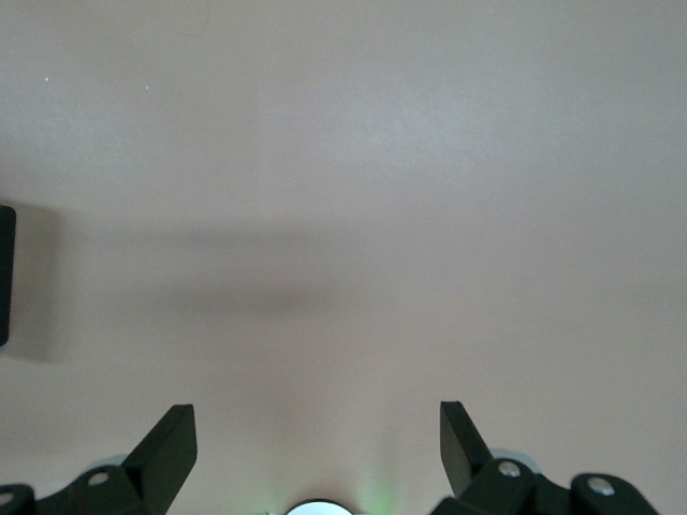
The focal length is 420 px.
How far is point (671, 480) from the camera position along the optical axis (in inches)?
27.40

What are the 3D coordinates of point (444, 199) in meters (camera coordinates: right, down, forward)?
(0.144, -0.088, 0.606)

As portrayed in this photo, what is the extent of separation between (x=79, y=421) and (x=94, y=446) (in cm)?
5.2

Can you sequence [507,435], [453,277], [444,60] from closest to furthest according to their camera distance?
[444,60] → [453,277] → [507,435]

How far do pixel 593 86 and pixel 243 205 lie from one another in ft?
1.712

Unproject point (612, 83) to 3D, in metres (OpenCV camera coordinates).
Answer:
(0.370, -0.245, 0.571)

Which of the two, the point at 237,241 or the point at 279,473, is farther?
the point at 279,473

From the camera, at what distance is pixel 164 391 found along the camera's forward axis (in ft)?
2.202

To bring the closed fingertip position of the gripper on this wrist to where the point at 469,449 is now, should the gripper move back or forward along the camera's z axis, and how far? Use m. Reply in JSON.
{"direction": "back", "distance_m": 0.048}

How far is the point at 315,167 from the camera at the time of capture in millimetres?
598

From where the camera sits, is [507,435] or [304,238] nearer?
[304,238]

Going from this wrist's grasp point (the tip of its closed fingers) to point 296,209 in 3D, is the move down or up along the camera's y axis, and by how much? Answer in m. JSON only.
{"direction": "up", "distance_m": 0.132}

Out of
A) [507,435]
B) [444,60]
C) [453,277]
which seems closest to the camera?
[444,60]

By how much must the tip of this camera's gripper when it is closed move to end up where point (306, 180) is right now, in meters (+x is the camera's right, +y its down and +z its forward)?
(-0.047, -0.173, 0.438)

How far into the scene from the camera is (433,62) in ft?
1.864

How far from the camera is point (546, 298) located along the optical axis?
2.082ft

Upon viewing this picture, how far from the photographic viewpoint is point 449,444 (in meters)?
0.137

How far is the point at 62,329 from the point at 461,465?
718 millimetres

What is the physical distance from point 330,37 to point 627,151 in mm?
451

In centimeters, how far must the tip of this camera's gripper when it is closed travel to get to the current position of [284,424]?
56.7

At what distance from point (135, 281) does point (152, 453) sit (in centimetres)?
58.4

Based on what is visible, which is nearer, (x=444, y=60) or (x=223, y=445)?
(x=444, y=60)

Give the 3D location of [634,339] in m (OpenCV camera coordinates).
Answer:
(0.454, 0.127, 0.647)

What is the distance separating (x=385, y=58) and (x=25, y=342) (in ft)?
2.311

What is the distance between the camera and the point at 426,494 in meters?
0.707

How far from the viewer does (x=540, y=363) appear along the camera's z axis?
656 millimetres

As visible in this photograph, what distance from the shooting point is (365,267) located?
62.7 centimetres
